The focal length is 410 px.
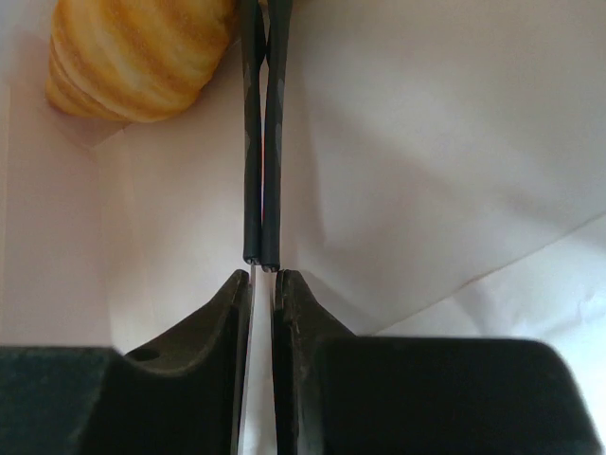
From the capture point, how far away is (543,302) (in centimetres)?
14.5

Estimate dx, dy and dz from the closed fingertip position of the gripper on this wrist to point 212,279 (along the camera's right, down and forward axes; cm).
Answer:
(-3.1, 0.7, 5.5)

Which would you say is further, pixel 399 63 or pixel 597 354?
pixel 399 63

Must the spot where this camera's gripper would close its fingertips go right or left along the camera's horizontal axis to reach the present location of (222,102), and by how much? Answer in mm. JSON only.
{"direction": "left", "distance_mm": 26}

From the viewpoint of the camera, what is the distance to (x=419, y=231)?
6.45 inches

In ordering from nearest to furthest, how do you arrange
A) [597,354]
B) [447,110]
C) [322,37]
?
[597,354] < [447,110] < [322,37]

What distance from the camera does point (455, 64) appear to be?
6.40 inches

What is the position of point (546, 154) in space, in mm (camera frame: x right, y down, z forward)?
(86, -26, 148)

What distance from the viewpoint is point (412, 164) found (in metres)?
0.167

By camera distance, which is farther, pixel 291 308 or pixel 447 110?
pixel 447 110

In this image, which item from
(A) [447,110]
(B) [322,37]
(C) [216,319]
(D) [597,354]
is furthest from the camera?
(B) [322,37]

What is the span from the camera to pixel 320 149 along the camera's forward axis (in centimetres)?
18.2

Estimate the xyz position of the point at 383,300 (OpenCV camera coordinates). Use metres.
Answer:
(0.033, 0.029, 0.168)

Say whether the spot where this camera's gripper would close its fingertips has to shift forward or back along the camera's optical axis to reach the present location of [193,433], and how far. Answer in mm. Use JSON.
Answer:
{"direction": "back", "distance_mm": 91}

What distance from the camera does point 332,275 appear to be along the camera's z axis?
0.178 meters

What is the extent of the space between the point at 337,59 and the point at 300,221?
0.242 feet

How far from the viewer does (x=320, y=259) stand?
0.592 ft

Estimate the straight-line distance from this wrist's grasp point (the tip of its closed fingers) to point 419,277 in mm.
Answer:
62

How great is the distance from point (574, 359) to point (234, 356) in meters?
0.119

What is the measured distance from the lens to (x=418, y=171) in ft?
0.543

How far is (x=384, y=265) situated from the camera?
0.554 feet

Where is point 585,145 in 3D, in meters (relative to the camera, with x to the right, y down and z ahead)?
(0.097, -0.028, 0.144)

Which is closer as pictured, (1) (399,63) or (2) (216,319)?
(2) (216,319)

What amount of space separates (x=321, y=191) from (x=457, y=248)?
0.061 metres

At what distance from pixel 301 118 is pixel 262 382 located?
0.371 ft

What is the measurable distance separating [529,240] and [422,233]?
1.45 inches

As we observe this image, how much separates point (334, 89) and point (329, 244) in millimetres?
68
